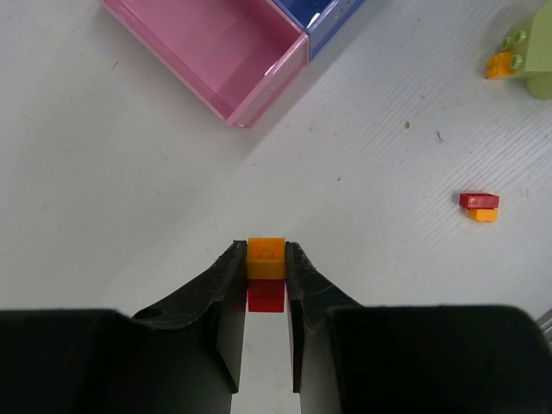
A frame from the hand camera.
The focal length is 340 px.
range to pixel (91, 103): 29.7 centimetres
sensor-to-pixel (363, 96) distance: 27.5 centimetres
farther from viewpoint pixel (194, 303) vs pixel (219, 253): Pixel (219, 253)
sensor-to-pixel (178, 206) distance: 30.9 centimetres
